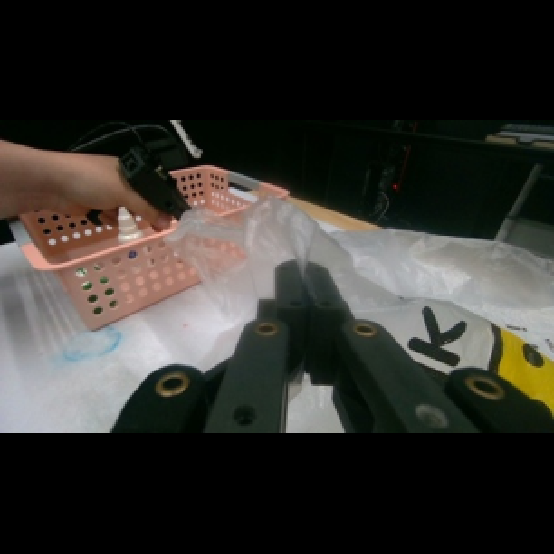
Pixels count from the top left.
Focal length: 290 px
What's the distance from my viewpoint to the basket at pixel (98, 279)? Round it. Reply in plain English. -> 0.26 metres or so.
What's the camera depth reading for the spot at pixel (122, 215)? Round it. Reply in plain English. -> About 0.33 metres.
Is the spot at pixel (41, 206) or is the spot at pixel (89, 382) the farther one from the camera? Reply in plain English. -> It's the spot at pixel (41, 206).
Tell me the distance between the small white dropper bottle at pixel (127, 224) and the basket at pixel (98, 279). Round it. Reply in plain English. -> The distance is about 0.10 metres.
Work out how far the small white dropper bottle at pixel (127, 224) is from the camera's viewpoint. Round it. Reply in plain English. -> Roughly 0.33 metres.
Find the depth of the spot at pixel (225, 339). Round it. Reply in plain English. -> Somewhere near 0.27 metres.
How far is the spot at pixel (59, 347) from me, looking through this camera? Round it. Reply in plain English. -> 0.26 metres or so.
